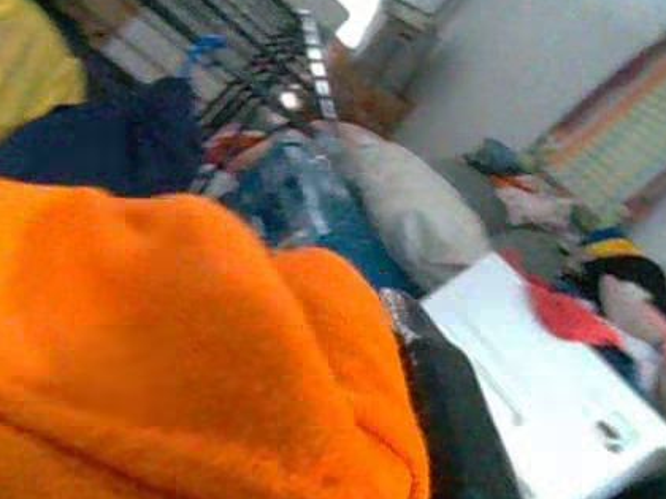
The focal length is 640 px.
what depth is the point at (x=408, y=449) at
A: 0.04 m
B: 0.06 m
B
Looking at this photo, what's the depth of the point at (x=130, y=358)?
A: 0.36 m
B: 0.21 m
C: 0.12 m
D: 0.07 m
D
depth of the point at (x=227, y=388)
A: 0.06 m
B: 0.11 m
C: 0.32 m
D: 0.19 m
A
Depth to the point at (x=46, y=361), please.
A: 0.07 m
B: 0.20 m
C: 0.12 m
A
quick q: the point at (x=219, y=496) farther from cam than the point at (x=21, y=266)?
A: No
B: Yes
A
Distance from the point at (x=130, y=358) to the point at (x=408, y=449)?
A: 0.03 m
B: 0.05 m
A
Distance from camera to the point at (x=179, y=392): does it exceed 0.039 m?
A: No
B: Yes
B
